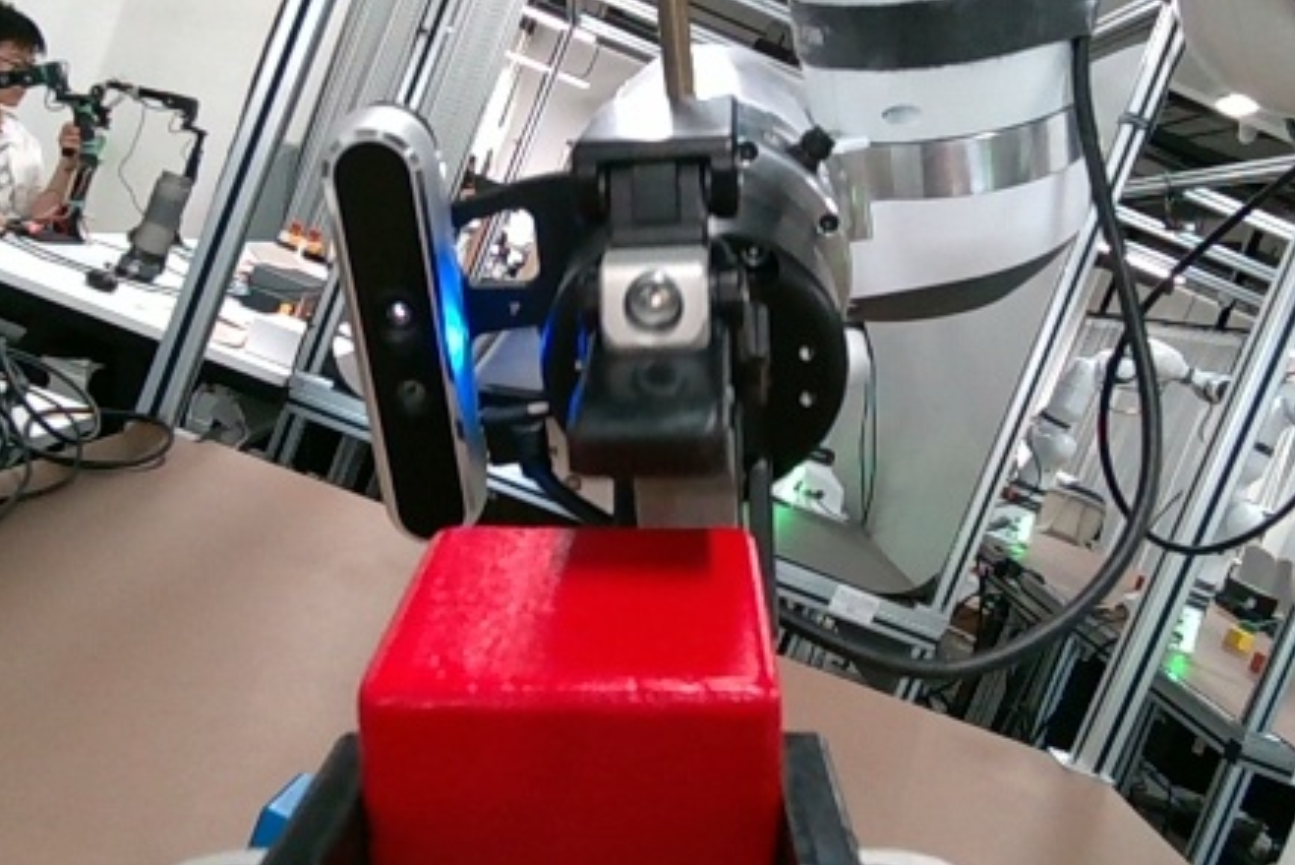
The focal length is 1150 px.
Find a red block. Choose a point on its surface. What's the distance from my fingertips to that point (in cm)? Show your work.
Where the fingertips would meet: at (577, 793), depth ≈ 16.4 cm
Red block: at (570, 730), depth ≈ 13.2 cm
Ahead = object depth - fingertip depth = 13.2 - 16.4 = -3.2 cm
Right of the fingertips ≈ 0.1 cm
Down from the fingertips ≈ -2.0 cm
Straight-line distance = √(ahead² + right² + down²) = √((-3.2)² + 0.1² + (-2.0)²) = 3.8 cm
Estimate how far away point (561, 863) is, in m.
0.14
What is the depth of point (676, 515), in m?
0.19
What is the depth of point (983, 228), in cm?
38.2
